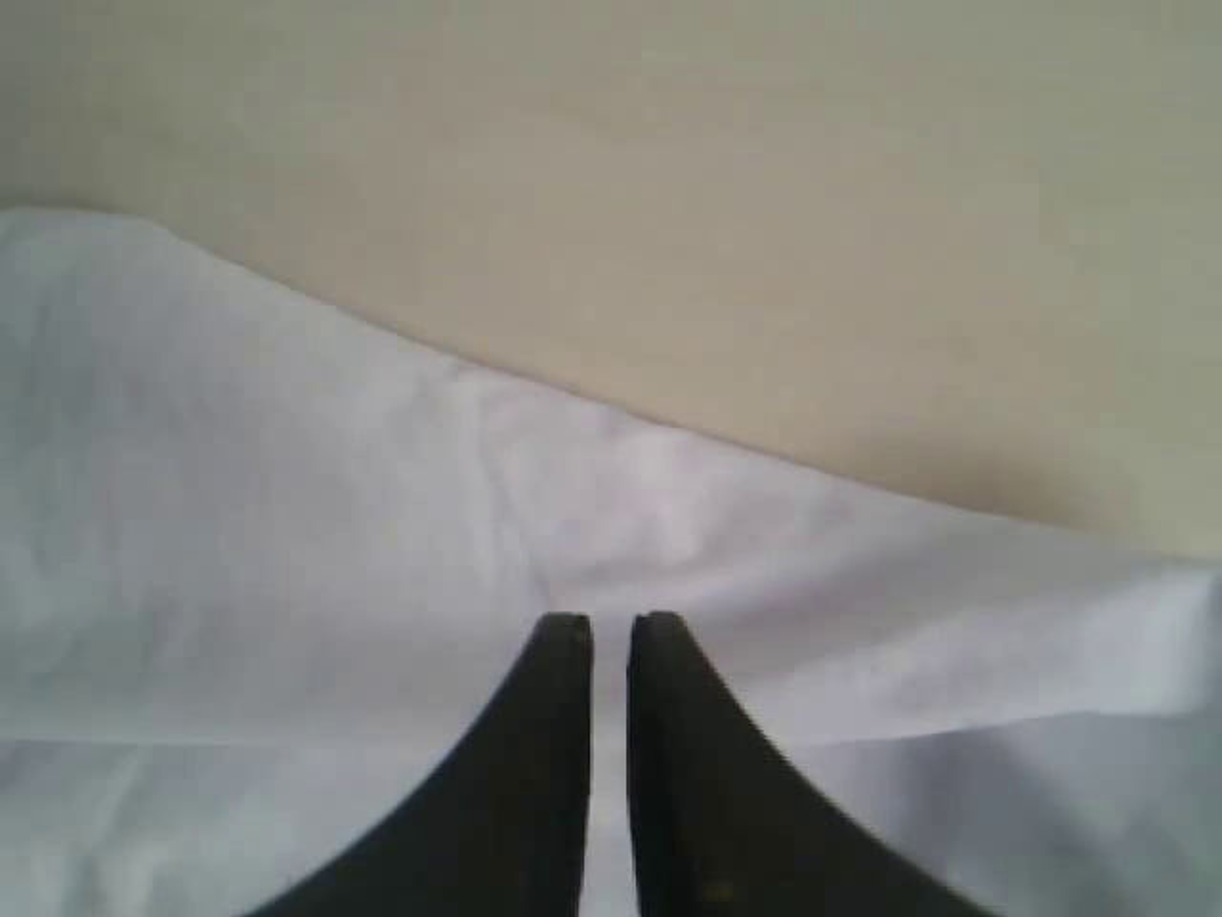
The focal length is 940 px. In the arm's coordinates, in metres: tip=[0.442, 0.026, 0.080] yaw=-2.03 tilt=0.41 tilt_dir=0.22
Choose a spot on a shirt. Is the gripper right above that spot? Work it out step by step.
Shirt: at (289, 480)
Spot straight below the gripper: (714, 539)
Offset right in the picture ≈ -0.112 m
Offset up in the picture ≈ 0.009 m
Picture right, in the arm's axes = (cos(yaw), sin(yaw)) = (cos(-2.03), sin(-2.03)) = (-0.443, -0.896)
Picture up, in the arm's axes = (-sin(yaw), cos(yaw)) = (0.896, -0.443)
Move = offset right × picture right + offset up × picture up = -0.112 × (-0.443, -0.896) + 0.009 × (0.896, -0.443) = (0.058, 0.096) m
New position = tip + move = (0.442, 0.026) + (0.058, 0.096) = (0.500, 0.122) m
Length of the move = √(0.058² + 0.096²) = 0.112 m
Lined up (within 0.02 m)? 0.112 ≥ 0.02, so no
